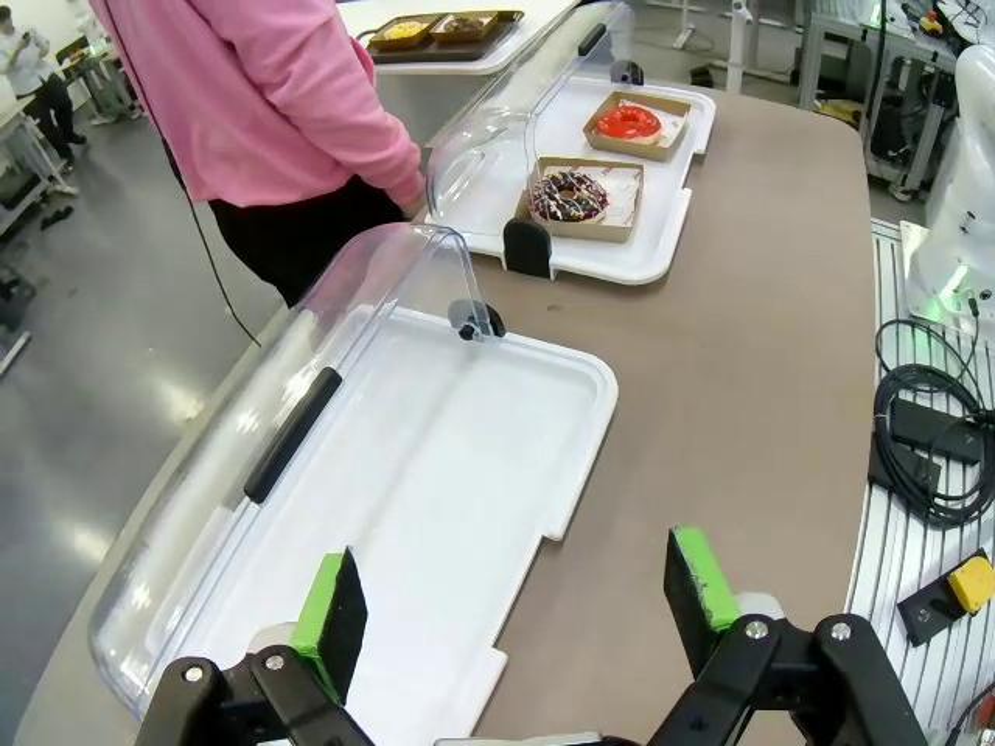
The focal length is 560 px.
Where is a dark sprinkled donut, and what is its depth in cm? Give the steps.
Pixel: (568, 198)
Edges: (530, 196), (607, 196)
Span in the image = 607 − 530 = 77 px
Actual span ≈ 9.3 cm
Depth = focal length × actual span ÷ span in the image = 560 × 9.3 ÷ 77 = 67.6 cm
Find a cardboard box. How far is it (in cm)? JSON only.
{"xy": [672, 109], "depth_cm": 77.9}
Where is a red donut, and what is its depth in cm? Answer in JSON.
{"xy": [627, 123], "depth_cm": 73.8}
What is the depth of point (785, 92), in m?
2.38
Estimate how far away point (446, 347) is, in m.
0.58
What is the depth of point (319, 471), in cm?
52.3
